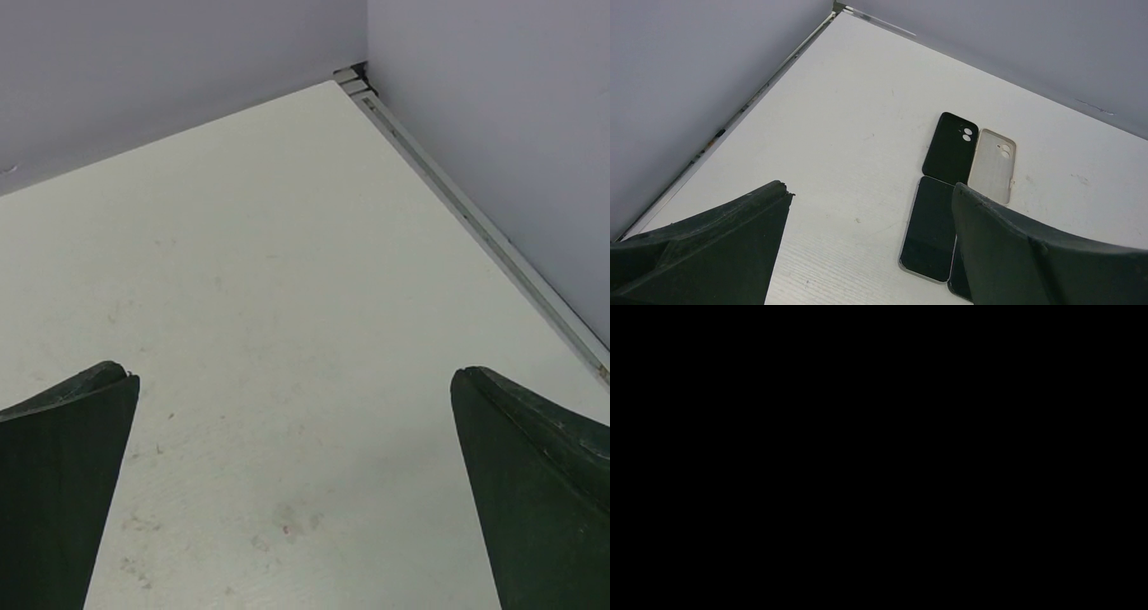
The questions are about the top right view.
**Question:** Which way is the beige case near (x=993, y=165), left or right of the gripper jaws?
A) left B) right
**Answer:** B

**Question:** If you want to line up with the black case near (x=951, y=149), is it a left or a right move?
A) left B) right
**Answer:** B

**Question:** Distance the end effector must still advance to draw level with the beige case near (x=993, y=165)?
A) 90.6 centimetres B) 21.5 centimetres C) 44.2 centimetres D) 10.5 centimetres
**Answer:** B

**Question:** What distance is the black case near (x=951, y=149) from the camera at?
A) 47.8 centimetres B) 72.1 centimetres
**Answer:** A

